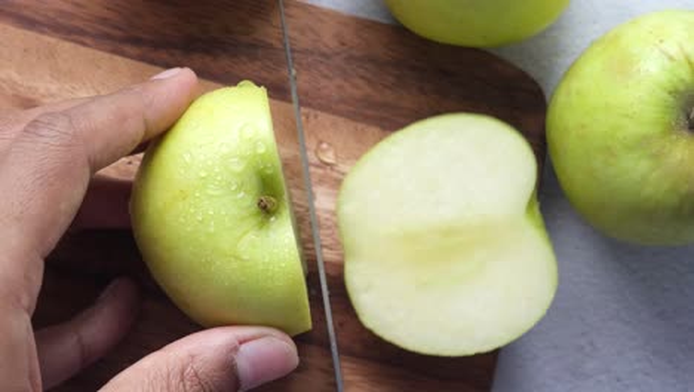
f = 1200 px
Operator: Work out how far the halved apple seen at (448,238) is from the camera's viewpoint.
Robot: ~36.5 cm
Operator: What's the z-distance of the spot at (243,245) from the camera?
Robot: ~33.5 cm
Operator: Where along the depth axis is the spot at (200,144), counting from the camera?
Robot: ~33.8 cm
